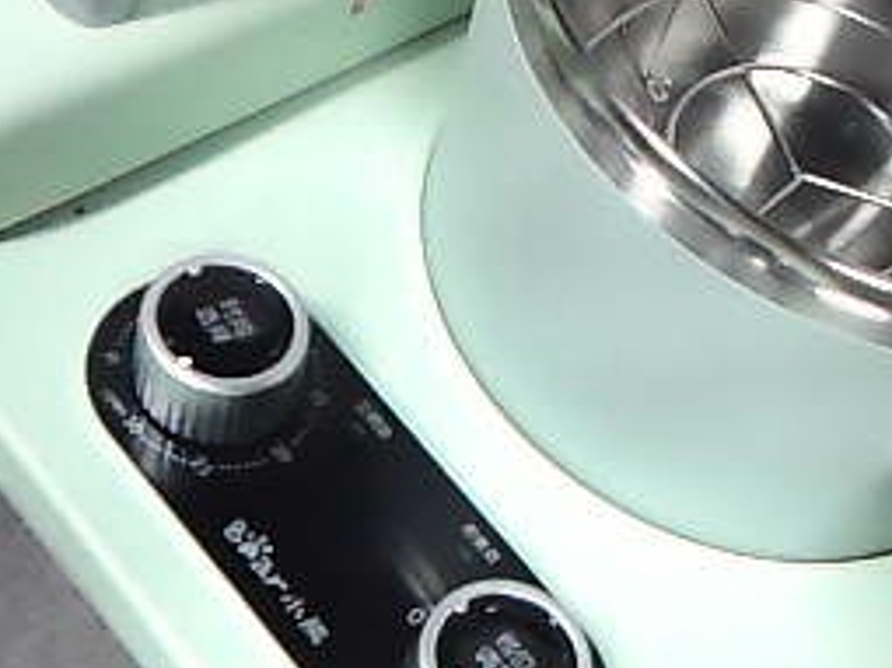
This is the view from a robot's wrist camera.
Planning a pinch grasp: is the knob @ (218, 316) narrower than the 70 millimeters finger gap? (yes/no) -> Yes
